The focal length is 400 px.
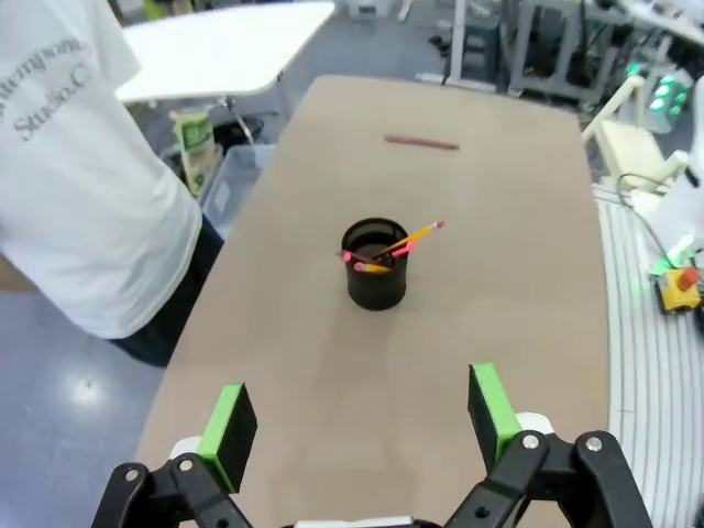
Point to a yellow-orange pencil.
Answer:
(411, 237)

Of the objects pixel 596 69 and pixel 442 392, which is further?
pixel 596 69

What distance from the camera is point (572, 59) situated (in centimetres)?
202.1

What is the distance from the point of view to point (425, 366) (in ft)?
1.623

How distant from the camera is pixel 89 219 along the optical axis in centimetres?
51.0

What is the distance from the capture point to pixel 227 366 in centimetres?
50.9

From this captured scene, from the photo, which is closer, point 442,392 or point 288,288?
point 442,392

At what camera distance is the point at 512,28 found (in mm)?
2236

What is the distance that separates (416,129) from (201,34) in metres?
0.884

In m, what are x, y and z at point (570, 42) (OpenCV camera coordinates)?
(1.258, -1.345, 1.803)

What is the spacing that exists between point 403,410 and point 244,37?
3.645ft

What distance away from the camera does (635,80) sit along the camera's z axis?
3.006ft

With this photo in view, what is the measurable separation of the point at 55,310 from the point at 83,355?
37.3 cm

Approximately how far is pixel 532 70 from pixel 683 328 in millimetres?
2165

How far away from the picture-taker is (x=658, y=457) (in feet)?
1.636

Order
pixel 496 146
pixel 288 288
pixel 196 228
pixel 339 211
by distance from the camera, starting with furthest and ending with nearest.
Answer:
pixel 196 228 → pixel 496 146 → pixel 339 211 → pixel 288 288

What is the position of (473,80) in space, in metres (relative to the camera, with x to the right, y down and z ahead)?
(0.794, -1.280, 2.358)

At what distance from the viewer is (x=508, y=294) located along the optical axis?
1.770 feet
